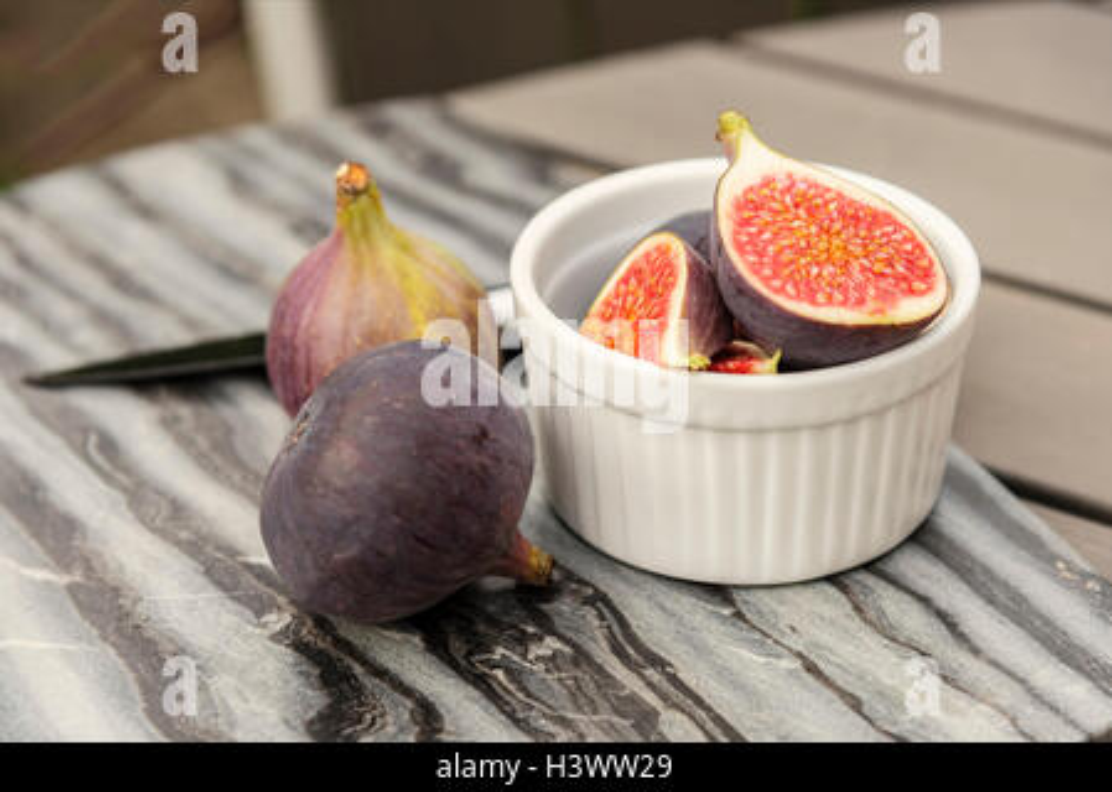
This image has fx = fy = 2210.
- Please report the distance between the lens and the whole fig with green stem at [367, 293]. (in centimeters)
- Around 44.8 cm
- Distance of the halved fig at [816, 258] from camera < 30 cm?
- No
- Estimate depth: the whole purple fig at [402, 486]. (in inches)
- Around 15.6 in
